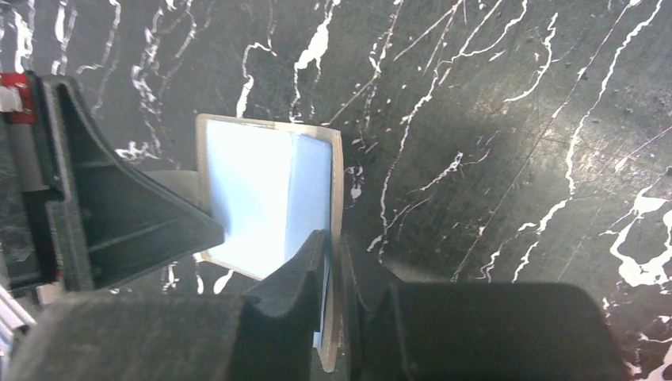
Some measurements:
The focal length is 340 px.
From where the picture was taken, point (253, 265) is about 22 cm away.
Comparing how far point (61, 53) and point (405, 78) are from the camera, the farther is point (61, 53).
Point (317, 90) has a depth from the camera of 20 cm.
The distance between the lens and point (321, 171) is 17 cm.
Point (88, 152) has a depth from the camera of 15 cm.
